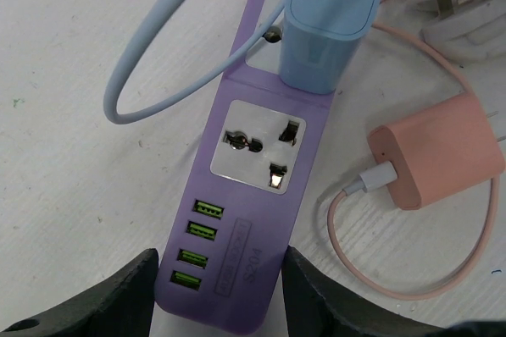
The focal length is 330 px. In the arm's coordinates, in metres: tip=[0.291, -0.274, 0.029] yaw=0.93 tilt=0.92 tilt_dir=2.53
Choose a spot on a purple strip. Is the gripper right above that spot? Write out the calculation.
Purple strip: pixel (252, 213)
Going straight down, the gripper lands at: (222, 253)
Error right in the image ≈ 0.013 m
Error up in the image ≈ 0.017 m
Image right, in the arm's axes = (cos(yaw), sin(yaw)) = (cos(0.93), sin(0.93)) = (0.598, 0.802)
Image up, in the arm's axes = (-sin(yaw), cos(yaw)) = (-0.802, 0.598)
Move = error right · image right + error up · image up = 0.013 · (0.598, 0.802) + 0.017 · (-0.802, 0.598) = (-0.006, 0.021) m
Goal = tip + move = (0.291, -0.274) + (-0.006, 0.021) = (0.285, -0.253) m
Length of the move = √((-0.006)² + 0.021²) = 0.022 m
Lined up (within 0.02 m)? 0.022 ≥ 0.02, so no
